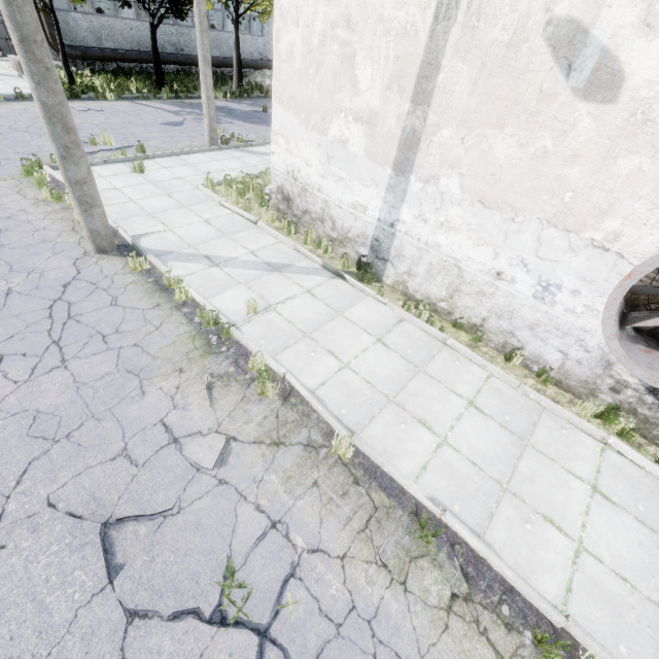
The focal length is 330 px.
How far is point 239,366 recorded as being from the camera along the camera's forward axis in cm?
559

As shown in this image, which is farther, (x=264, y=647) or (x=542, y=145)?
(x=542, y=145)

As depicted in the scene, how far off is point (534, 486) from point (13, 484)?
22.1ft

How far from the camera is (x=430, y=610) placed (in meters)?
3.55

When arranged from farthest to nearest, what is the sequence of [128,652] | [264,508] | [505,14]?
1. [505,14]
2. [264,508]
3. [128,652]

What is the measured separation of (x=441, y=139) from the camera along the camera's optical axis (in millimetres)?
5762

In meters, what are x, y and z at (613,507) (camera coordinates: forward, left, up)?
(4.70, -4.05, -2.53)

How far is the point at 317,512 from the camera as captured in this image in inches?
161

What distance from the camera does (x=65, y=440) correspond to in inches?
169

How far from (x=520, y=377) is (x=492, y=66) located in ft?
17.0

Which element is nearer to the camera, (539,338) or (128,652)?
(128,652)

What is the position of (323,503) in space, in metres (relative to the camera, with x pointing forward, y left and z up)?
(4.19, 0.07, -2.21)

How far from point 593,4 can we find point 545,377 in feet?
17.7

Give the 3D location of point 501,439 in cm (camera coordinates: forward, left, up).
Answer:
(527, -276, -175)

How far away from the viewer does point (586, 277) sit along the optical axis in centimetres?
522

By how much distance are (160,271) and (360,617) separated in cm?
694

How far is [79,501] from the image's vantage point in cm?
382

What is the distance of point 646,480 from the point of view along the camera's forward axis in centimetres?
509

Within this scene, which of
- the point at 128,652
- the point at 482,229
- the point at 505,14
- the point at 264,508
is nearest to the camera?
the point at 128,652

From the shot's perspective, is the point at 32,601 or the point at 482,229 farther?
the point at 482,229

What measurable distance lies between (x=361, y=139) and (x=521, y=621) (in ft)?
25.9

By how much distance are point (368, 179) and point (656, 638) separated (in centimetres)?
798

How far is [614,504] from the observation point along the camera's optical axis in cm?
473
